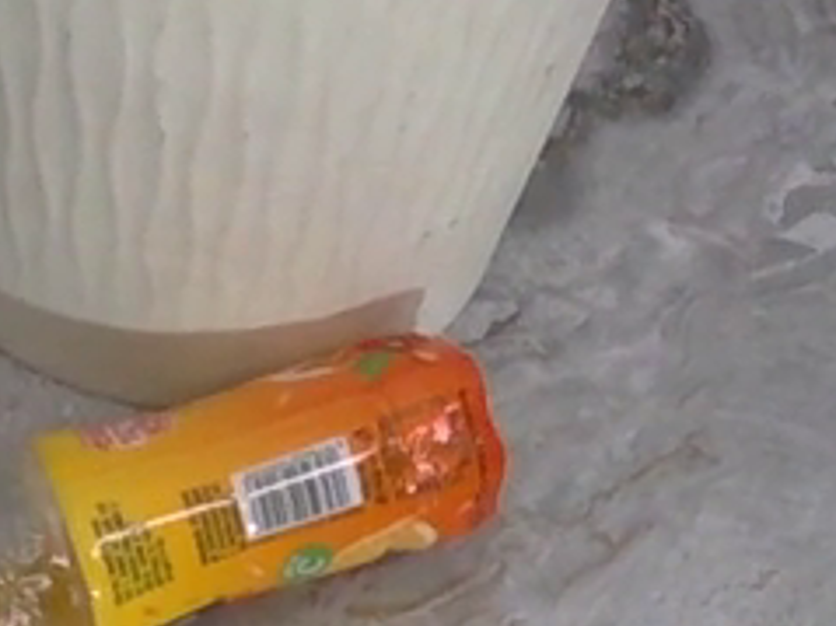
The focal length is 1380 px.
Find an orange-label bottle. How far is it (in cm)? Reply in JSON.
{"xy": [362, 452], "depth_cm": 37.3}
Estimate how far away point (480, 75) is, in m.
0.35
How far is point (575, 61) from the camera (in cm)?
40.3
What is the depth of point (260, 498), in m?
0.36
